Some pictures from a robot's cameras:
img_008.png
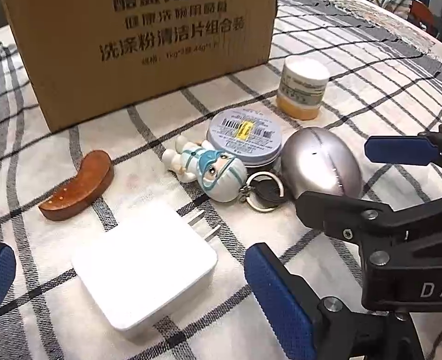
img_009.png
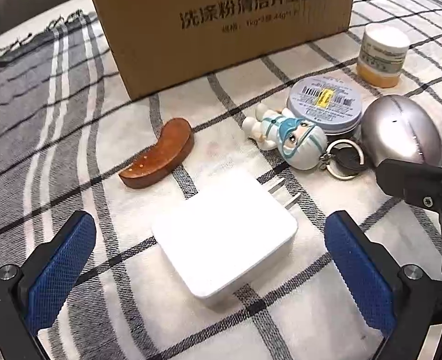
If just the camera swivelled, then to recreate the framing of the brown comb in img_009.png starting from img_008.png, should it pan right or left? left
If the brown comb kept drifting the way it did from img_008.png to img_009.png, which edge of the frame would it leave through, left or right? right
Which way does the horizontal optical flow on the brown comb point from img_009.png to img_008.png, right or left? left
